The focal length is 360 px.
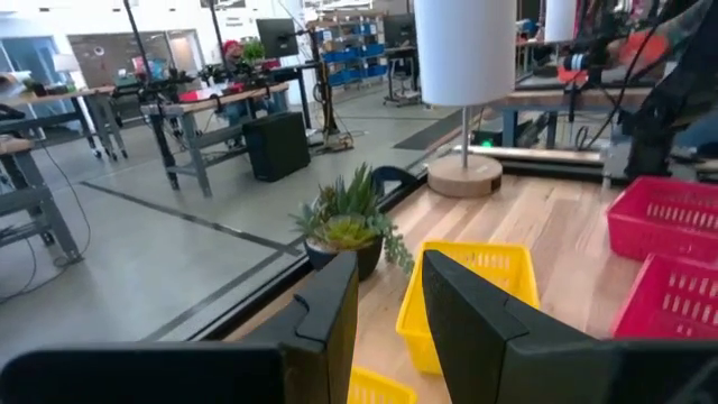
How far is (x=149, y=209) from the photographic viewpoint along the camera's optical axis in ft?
10.625

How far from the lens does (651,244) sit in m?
0.416

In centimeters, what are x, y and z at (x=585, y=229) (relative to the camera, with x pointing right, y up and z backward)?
(31.7, -3.4, -51.2)

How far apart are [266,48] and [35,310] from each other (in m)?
2.618

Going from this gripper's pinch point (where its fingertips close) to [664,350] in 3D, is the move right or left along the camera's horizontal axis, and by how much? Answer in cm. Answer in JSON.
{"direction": "right", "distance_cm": 2.0}

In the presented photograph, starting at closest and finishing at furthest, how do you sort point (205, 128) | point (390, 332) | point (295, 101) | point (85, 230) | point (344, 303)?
1. point (344, 303)
2. point (390, 332)
3. point (85, 230)
4. point (205, 128)
5. point (295, 101)

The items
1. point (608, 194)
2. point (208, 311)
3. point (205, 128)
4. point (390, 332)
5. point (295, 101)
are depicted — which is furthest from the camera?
point (295, 101)

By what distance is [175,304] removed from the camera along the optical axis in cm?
189.1

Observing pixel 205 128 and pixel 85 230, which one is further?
pixel 205 128

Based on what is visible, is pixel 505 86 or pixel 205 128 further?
pixel 205 128

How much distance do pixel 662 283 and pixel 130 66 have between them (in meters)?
5.035

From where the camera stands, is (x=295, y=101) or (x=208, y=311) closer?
(x=208, y=311)

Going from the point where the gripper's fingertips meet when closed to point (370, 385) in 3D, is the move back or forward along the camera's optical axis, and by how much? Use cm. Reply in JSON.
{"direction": "forward", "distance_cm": 15.1}

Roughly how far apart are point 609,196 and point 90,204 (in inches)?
159.82

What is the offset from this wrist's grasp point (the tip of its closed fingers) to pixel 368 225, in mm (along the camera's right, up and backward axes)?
(-2, -6, -349)

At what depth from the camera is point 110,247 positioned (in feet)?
8.563

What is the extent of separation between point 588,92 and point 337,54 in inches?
146.06

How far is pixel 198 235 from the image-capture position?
264.1cm

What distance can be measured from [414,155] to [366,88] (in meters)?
2.451

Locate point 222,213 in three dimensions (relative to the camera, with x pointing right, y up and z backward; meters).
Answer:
(-1.112, -0.067, -2.902)

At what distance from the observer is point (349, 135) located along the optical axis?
159.27 inches

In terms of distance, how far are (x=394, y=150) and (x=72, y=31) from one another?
372.5cm

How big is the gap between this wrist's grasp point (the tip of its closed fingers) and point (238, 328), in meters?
0.354

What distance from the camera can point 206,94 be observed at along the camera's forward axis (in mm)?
2848

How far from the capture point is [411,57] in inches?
190.41

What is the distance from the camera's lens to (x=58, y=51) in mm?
3864

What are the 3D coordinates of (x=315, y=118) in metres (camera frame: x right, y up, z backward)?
(-0.550, 1.040, -4.348)
